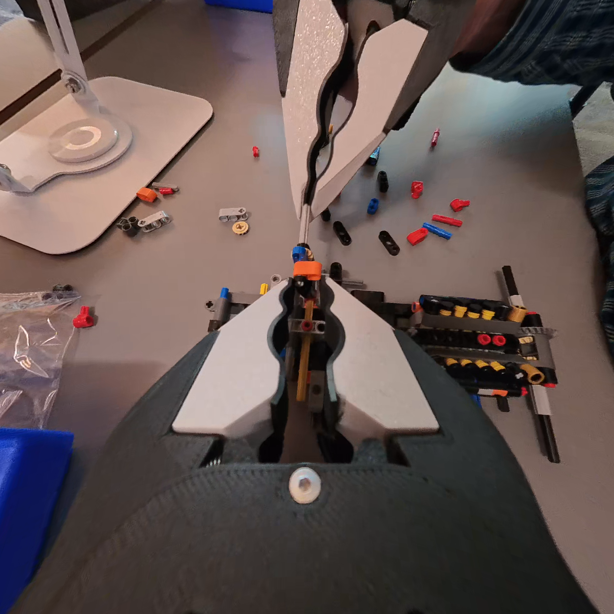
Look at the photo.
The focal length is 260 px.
Input: What's the distance to the partly built lego assembly at (471, 335) from the camera position? Give it in centimetres.
Output: about 14.5 centimetres
Input: If you stretched a string from the point at (277, 274) straight to the point at (56, 332), how long would it be? Give it in centimetres.
Output: about 15.2 centimetres
Input: At what distance from the camera does the point at (483, 464) appear? Give it in centimetres.
Output: about 5.6 centimetres
Input: From where the camera sits, does the point at (74, 154) lie nearer than the point at (277, 274)?
Output: nope
Input: What's the spatial distance between the point at (74, 154) and the partly built lego assembly at (471, 335)? Give it in centimetres.
Output: about 35.1 centimetres
